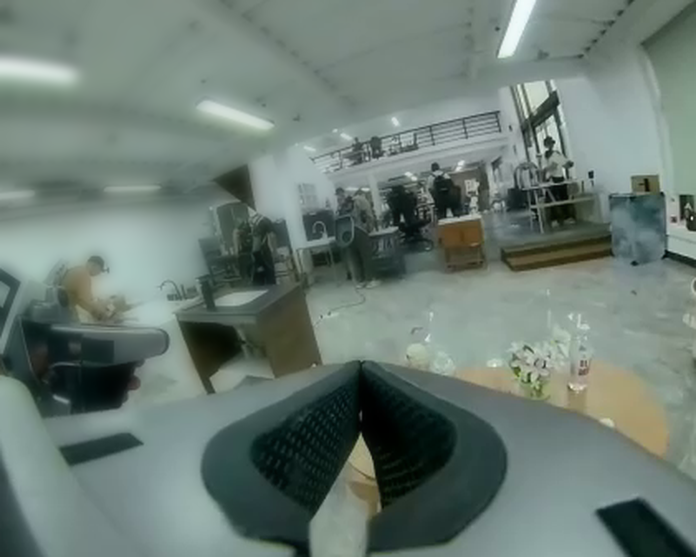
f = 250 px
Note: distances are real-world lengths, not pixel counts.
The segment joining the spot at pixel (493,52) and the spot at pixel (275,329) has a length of 3.8 metres.
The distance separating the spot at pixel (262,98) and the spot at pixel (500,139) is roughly 5.3 metres.
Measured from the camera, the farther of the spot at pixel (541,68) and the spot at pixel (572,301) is the spot at pixel (541,68).
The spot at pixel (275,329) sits 1.4 metres from the camera.
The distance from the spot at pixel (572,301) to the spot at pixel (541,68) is 3.3 metres.
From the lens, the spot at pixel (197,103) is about 1.9 metres away.
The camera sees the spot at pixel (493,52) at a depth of 2.0 metres.
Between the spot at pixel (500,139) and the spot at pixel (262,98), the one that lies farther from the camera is the spot at pixel (500,139).
